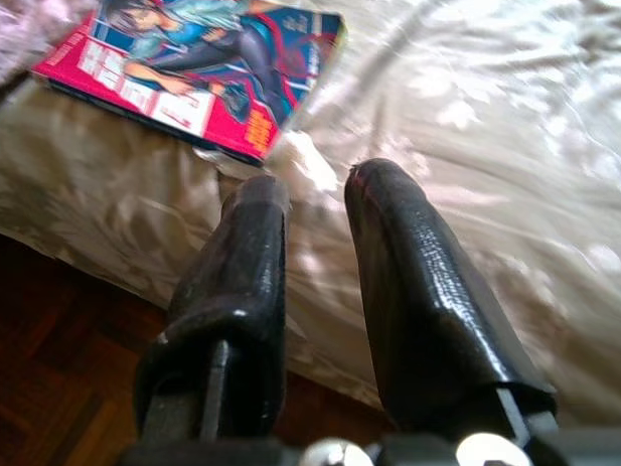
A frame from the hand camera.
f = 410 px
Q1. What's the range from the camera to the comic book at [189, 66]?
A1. 307 millimeters

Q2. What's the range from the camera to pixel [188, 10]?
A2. 335 millimeters

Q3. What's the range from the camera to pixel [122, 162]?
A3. 298 millimeters

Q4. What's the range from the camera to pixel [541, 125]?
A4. 305 millimeters

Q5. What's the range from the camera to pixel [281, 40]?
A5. 316 millimeters

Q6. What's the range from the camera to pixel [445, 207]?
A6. 274 millimeters

